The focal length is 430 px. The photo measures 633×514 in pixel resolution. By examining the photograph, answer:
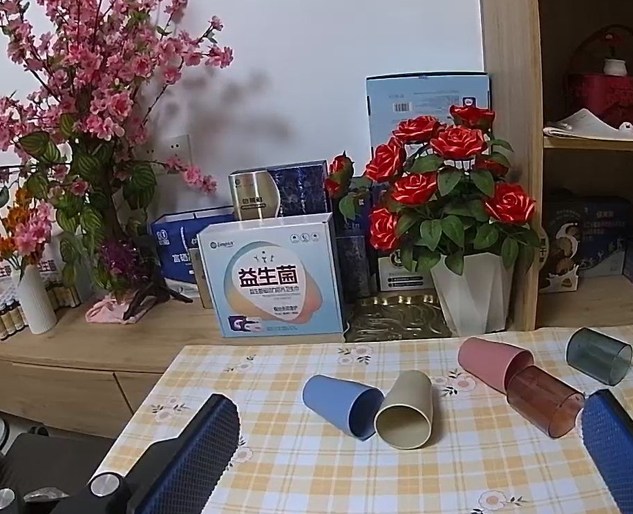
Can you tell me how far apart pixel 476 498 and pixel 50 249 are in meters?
1.340

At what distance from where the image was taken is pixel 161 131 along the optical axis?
109.5 centimetres

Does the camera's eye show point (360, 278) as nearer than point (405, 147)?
No

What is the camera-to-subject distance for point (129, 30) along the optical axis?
2.816 feet

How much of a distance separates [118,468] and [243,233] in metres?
0.486

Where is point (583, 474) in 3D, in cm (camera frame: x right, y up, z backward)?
(30.0, -25.9, -37.7)

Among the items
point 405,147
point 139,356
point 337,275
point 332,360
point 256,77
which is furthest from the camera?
point 256,77

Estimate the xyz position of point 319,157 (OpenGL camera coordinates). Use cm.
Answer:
(0.3, 24.5, -103.4)

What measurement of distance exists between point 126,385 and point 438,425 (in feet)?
2.311

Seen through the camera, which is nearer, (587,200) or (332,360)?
(332,360)

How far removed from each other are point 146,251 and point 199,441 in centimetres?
107.3

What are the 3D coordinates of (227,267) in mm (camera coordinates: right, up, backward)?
(-181, -20, -851)

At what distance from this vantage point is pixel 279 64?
38.36 inches

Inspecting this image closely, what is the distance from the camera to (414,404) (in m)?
0.479

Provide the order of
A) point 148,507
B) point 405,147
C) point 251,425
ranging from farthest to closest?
point 405,147 → point 251,425 → point 148,507

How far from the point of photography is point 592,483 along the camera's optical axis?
1.180ft

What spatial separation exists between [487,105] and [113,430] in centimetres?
118.9

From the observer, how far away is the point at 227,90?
102.3 cm

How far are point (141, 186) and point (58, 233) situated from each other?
1.271 feet

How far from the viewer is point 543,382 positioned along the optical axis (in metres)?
0.472

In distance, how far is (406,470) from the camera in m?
0.459

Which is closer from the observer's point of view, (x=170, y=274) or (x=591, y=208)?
(x=591, y=208)

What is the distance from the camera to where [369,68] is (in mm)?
936
